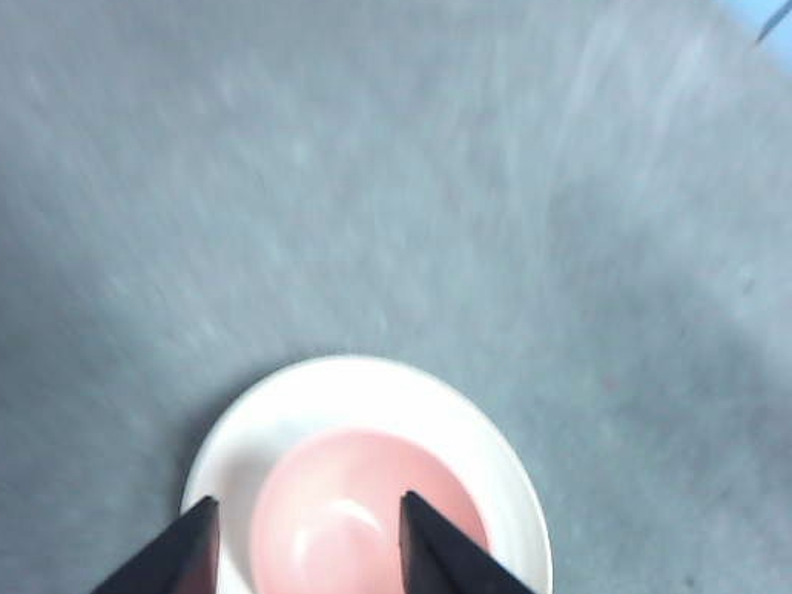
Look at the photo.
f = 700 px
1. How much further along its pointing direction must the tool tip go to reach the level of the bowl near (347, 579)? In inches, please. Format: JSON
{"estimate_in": 8.0}
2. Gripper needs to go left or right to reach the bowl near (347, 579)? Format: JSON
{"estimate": "right"}
